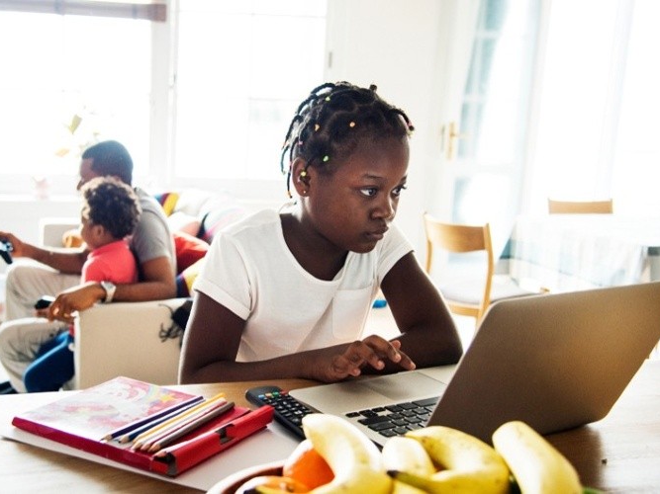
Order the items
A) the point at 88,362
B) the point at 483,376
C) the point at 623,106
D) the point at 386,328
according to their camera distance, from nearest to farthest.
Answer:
the point at 483,376 < the point at 88,362 < the point at 386,328 < the point at 623,106

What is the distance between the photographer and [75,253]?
109 inches

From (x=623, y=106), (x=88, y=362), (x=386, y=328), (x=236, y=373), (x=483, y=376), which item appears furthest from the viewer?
(x=623, y=106)

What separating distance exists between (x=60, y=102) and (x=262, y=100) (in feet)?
3.87

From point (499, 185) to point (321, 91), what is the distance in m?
3.39

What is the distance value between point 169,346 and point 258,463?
129cm

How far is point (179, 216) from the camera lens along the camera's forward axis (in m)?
3.29

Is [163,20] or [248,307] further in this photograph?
[163,20]

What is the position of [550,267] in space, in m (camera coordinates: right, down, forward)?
(0.89, 0.08, 2.89)

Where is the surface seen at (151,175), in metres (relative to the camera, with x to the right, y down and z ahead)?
(-1.07, -0.43, 4.30)

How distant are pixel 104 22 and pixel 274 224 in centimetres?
328

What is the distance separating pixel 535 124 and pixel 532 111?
9 centimetres

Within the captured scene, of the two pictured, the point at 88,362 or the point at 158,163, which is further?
the point at 158,163

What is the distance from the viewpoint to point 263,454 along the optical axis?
31.4 inches

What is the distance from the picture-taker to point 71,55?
4.16 m

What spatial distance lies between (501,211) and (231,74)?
191 cm

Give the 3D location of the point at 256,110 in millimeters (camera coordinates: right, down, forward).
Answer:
(-448, -839, 4390)

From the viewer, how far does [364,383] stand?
3.44 ft

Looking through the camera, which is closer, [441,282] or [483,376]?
[483,376]

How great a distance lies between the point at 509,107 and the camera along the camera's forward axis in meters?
4.50

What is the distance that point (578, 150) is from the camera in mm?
5025

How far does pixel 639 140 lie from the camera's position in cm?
515

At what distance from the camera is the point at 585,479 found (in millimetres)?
781
